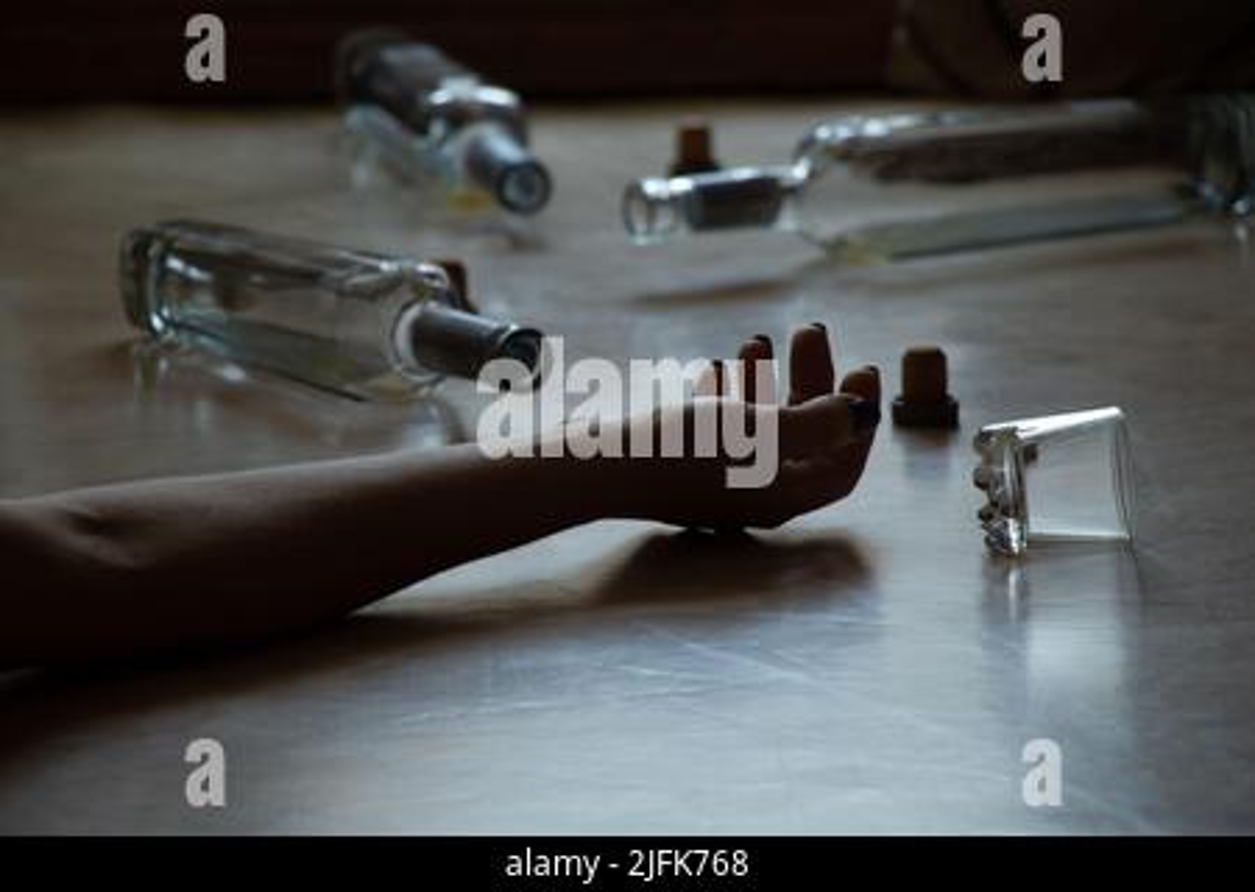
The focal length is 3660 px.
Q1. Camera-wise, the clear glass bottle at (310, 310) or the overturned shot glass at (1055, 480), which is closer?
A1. the overturned shot glass

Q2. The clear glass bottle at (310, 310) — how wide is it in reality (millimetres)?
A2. 69 millimetres

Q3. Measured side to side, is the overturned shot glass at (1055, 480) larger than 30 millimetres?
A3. yes

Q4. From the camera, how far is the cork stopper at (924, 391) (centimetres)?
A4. 180.4 centimetres

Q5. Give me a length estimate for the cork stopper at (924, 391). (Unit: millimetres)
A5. 39 millimetres

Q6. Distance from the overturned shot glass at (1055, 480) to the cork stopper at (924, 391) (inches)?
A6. 7.5 inches

